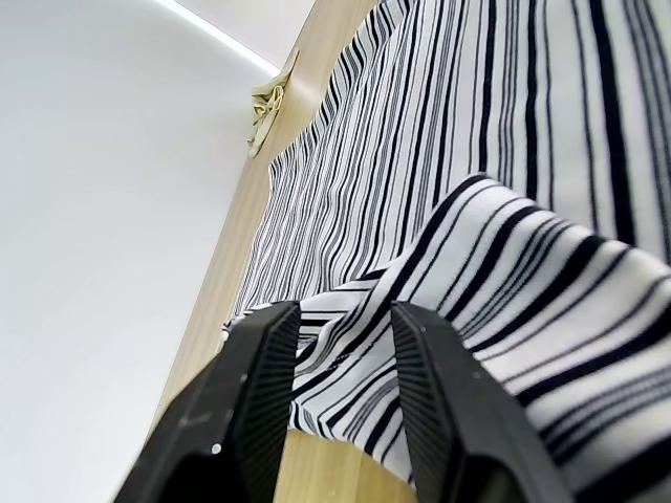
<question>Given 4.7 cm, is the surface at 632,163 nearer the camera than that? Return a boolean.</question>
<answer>False</answer>
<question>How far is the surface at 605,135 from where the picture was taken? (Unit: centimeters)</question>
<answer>8.9 cm</answer>
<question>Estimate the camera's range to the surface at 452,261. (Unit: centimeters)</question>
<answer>10.7 cm</answer>
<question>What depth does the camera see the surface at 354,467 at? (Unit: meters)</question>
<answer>0.137 m</answer>
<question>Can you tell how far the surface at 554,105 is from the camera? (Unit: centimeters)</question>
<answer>10.4 cm</answer>
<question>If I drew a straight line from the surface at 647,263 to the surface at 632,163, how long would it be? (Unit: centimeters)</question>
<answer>3.0 cm</answer>
